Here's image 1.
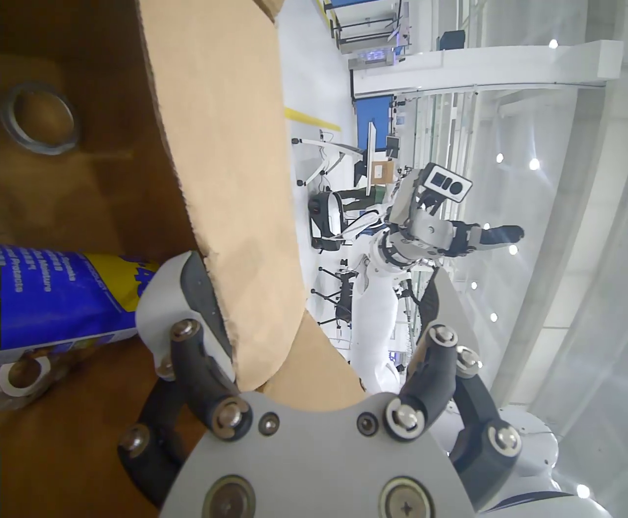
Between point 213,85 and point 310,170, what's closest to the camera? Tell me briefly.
Point 213,85, by the look of it.

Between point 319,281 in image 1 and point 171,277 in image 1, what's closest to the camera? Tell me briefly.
Pretty sure it's point 171,277 in image 1.

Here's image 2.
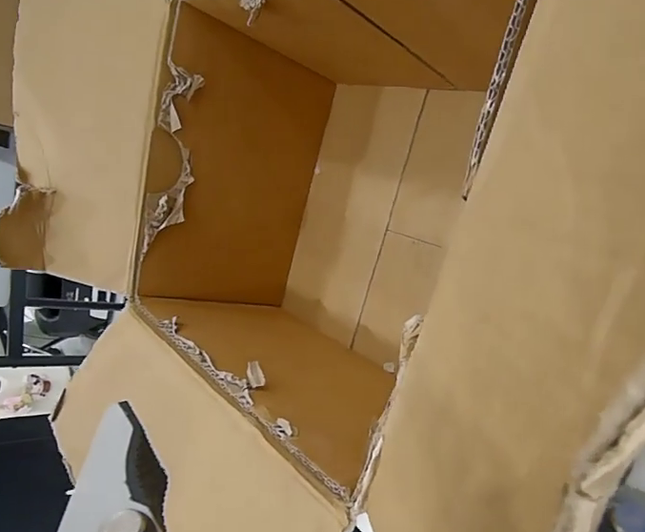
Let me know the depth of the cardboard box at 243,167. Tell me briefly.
The cardboard box at 243,167 sits about 0.44 metres away.

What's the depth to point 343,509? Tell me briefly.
The camera is 0.20 metres from point 343,509.

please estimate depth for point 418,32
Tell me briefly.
That's 0.29 metres.

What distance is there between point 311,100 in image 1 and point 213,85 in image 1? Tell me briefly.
Approximately 3.34 metres.

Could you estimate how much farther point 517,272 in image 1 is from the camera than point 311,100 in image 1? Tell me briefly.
I'd say 3.04 metres.

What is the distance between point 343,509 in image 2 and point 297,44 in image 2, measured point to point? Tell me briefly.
About 0.34 metres apart.

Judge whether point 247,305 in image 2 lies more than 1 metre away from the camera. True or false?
False

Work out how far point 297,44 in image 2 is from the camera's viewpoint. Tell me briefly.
It's roughly 0.39 metres from the lens.

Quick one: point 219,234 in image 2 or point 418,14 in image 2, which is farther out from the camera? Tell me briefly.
Point 219,234 in image 2 is further.

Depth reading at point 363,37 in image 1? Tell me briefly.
It's about 4.21 metres away.

